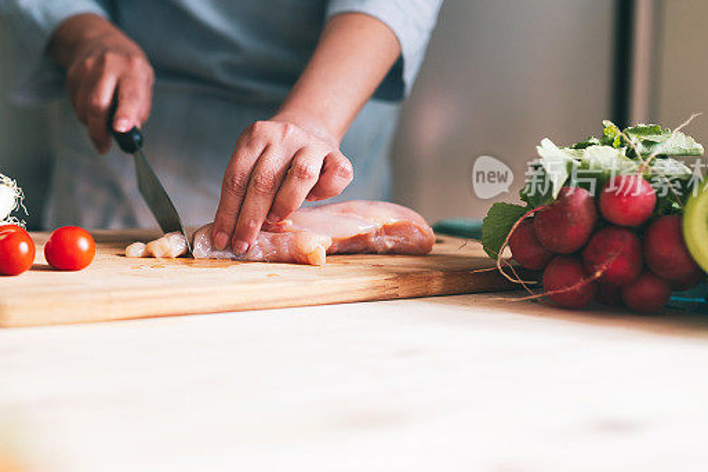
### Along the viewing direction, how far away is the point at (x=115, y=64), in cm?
100.8 centimetres

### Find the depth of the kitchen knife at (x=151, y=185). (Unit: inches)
37.0 inches

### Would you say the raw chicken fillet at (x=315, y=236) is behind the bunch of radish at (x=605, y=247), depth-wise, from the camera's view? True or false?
true

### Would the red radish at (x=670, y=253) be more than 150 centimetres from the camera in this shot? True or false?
false

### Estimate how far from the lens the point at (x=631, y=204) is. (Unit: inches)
27.9 inches

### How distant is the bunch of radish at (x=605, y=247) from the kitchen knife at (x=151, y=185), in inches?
13.8 inches

